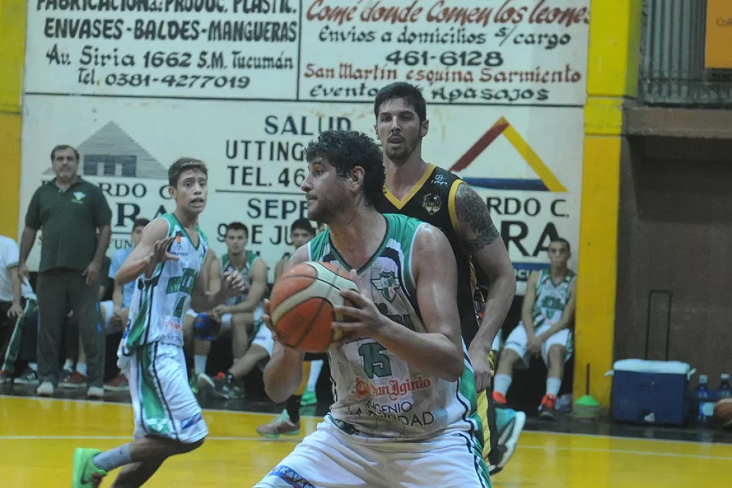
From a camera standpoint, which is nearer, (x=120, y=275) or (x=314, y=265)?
(x=314, y=265)

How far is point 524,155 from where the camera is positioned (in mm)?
11445

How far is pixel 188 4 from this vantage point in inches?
479

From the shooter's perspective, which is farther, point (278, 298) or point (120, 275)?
point (120, 275)

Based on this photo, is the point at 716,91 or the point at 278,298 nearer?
the point at 278,298

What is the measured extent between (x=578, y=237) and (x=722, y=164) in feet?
5.55

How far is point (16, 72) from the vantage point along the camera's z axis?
12391 millimetres

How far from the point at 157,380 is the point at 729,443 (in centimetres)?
534

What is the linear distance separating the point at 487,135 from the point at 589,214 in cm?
135

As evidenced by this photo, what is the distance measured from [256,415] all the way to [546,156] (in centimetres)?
409

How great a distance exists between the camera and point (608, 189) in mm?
11086

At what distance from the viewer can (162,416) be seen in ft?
18.7

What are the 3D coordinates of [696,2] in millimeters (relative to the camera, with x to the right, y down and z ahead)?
(3332, -2428, 11164)

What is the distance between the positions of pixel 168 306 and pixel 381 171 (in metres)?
2.48

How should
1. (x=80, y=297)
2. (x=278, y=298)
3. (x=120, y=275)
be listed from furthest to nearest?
(x=80, y=297) > (x=120, y=275) > (x=278, y=298)

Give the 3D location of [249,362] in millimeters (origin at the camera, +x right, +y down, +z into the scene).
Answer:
(-1118, 1143, 10656)

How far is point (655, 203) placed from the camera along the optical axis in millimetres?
11516

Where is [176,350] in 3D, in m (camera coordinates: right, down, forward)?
(-1.01, 0.57, 5.95)

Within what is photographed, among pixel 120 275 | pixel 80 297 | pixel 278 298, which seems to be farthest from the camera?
pixel 80 297

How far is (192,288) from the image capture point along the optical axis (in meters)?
6.12

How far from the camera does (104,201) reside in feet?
35.4

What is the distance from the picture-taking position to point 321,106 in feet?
39.1

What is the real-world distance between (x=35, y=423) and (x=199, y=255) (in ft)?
11.1
